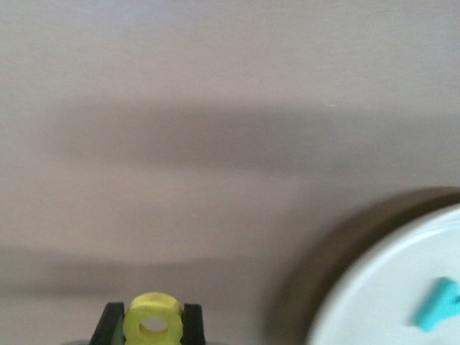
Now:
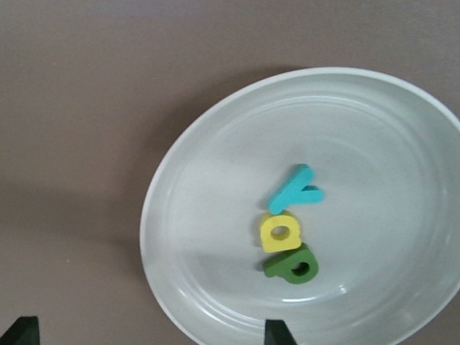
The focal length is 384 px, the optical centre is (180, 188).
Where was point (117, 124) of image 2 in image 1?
[260, 264]
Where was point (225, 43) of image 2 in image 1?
[371, 175]
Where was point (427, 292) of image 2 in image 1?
out of view
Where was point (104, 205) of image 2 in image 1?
[244, 343]
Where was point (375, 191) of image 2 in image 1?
out of view
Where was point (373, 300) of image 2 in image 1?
out of view
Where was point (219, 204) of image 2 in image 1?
[366, 326]
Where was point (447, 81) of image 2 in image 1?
out of view
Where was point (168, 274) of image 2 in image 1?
out of view
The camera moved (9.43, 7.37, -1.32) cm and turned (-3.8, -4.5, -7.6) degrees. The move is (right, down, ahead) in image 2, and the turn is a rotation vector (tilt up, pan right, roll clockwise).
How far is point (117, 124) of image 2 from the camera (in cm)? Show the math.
Same point in image 1: (260, 264)
Lens distortion: small
Corrected for the turn = (260, 264) rotated by (3.8, 4.5, 7.6) degrees = (282, 251)
Disparity in x = 282 - 117 = 165 px
Pixels from centre = 282 - 180 = 102 px
Depth = (focal length * move right - pixels from centre * move ahead) / disparity = (384 * 9.43 - 102 * (-1.32)) / 165 = (3621.12 - (-134.64)) / 165 = 3755.76 / 165 = 22.8 cm
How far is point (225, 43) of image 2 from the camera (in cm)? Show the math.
Same point in image 1: (371, 175)
Lens distortion: small
Corrected for the turn = (371, 175) rotated by (3.8, 4.5, 7.6) degrees = (412, 177)
Disparity in x = 412 - 225 = 187 px
Pixels from centre = 412 - 180 = 232 px
Depth = (focal length * move right - pixels from centre * move ahead) / disparity = (384 * 9.43 - 232 * (-1.32)) / 187 = (3621.12 - (-306.24)) / 187 = 3927.36 / 187 = 21.0 cm
